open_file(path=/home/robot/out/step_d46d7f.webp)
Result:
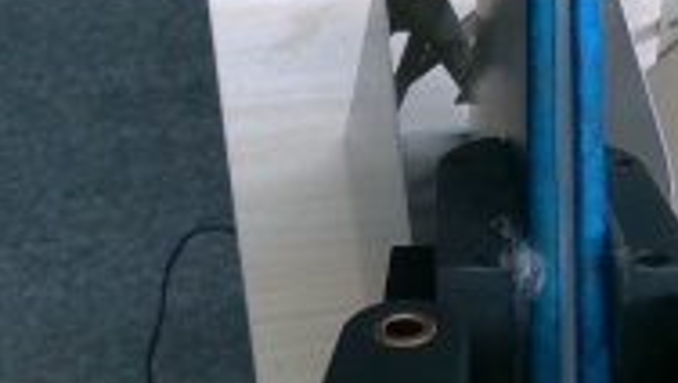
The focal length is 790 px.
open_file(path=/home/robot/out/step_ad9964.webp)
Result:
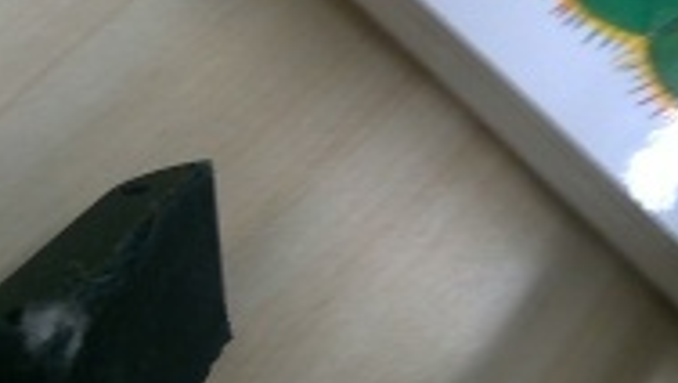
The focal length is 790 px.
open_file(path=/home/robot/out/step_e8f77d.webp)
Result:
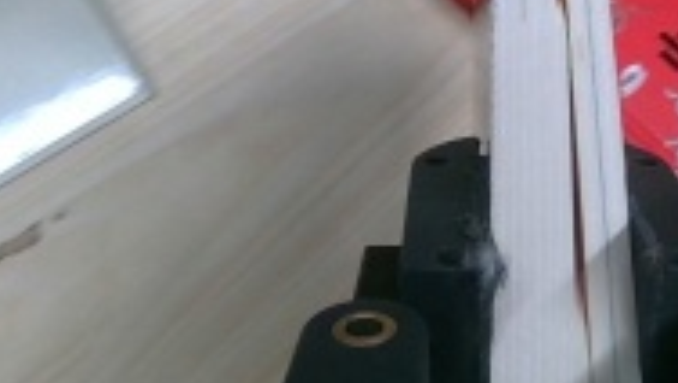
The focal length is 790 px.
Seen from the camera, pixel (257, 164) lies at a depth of 0.242 m.
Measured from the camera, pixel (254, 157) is 0.243 m away.
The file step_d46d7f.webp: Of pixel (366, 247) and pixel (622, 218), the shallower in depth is pixel (622, 218).
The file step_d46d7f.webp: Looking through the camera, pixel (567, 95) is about 0.081 m away.
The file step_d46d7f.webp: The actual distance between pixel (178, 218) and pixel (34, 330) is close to 0.201 m.
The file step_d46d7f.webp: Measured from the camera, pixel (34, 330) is 0.976 m away.
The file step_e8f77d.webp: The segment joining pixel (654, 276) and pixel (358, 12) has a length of 0.196 m.
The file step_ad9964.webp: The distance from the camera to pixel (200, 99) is 0.117 m.
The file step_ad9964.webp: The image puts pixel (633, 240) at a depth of 0.106 m.
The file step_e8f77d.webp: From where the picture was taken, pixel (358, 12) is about 0.257 m away.
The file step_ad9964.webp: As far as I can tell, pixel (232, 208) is 0.115 m from the camera.
